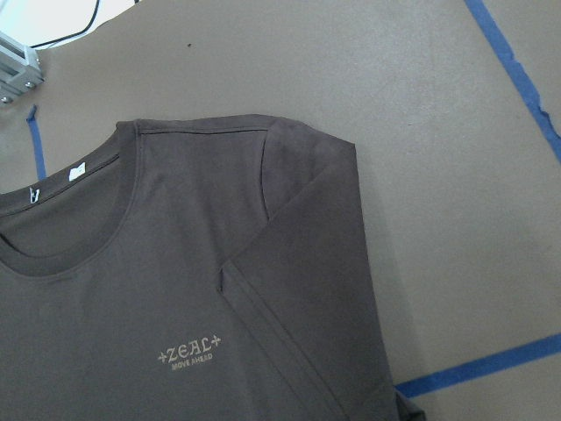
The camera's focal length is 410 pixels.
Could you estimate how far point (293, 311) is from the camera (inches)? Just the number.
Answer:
11.2
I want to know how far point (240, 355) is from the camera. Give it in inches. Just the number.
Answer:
11.5
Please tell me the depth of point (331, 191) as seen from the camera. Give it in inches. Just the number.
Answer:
11.5
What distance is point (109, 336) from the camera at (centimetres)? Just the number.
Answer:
33.2
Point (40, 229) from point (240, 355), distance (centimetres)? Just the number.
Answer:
23.3
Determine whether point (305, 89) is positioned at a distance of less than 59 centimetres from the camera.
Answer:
yes
